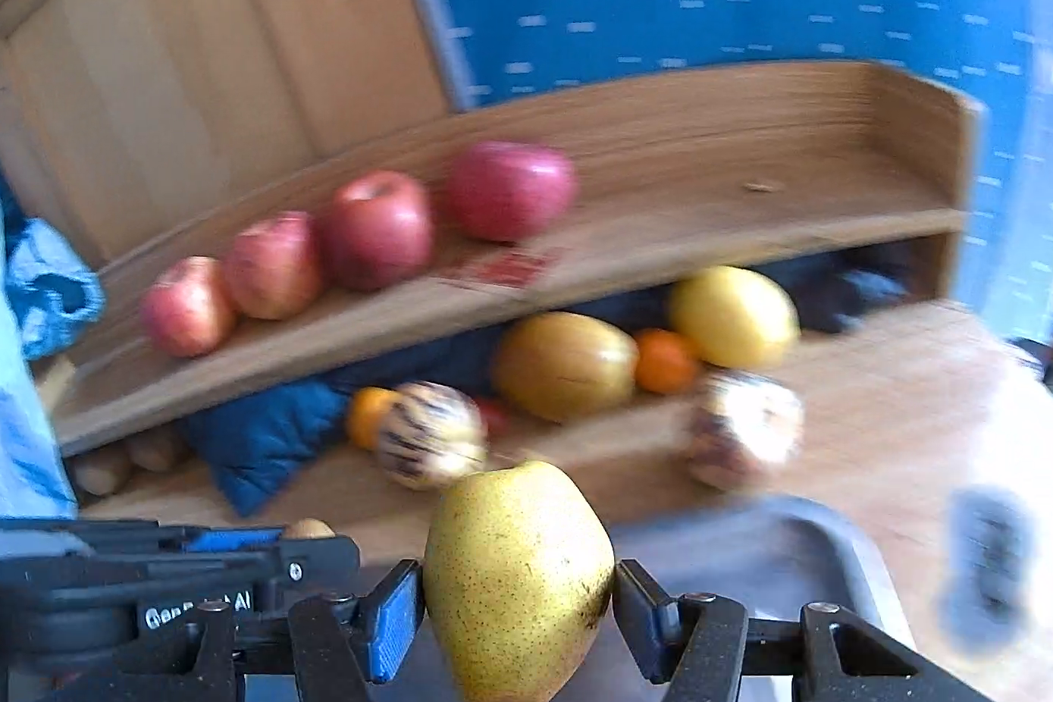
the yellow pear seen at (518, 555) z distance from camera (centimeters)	12.8
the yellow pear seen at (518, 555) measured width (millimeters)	48
